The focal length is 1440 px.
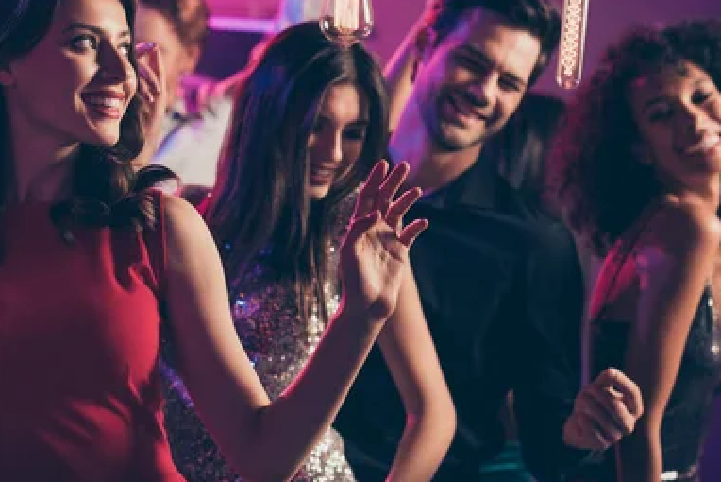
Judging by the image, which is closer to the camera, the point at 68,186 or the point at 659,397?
the point at 68,186

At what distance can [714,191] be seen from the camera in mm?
2959

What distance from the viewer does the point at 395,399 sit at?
2.72m

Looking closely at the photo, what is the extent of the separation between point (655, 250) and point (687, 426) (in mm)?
352

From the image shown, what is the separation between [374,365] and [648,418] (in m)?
0.51

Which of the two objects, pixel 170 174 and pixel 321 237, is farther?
pixel 321 237

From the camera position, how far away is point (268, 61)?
261 cm

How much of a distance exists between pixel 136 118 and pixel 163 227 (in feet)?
0.79

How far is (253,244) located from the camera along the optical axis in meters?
2.51

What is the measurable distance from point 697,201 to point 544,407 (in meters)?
0.53

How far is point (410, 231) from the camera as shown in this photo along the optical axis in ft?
6.12

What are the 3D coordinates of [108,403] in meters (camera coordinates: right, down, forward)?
(-0.33, 0.21, 1.85)

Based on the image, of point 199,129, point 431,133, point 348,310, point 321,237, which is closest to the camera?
point 348,310

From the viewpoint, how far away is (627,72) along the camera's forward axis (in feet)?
10.1

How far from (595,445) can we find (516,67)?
2.76ft

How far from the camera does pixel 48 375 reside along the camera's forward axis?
183cm

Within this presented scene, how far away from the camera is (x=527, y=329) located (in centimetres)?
284

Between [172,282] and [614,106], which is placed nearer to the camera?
[172,282]

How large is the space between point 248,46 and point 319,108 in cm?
239

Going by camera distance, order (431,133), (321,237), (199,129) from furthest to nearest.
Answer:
(199,129) → (431,133) → (321,237)

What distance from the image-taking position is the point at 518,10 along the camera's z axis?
9.90 feet

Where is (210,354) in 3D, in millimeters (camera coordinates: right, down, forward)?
(-197, 149, 1884)

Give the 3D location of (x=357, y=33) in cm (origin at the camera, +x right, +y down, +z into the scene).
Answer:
(0, -26, 181)
